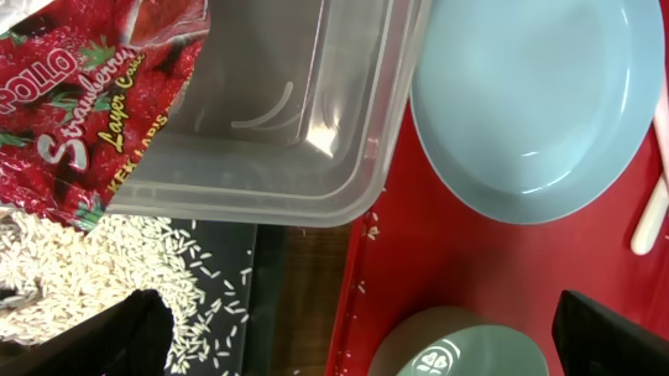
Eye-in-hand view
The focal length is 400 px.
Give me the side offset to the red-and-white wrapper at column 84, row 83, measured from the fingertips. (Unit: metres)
0.080 metres left
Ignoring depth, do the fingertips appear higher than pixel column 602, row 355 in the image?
Yes
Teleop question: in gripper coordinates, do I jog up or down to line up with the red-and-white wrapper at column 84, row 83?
Up
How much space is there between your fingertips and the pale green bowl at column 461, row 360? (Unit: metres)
0.228 metres
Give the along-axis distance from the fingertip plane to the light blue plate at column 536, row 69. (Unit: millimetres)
190 millimetres
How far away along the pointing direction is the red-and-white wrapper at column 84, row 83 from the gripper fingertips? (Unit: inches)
1.7 inches
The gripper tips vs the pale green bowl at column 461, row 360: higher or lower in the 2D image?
Higher
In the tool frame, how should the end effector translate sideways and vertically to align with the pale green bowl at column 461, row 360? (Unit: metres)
0.071 metres right / 0.176 metres down
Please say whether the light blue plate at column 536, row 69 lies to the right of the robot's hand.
Yes
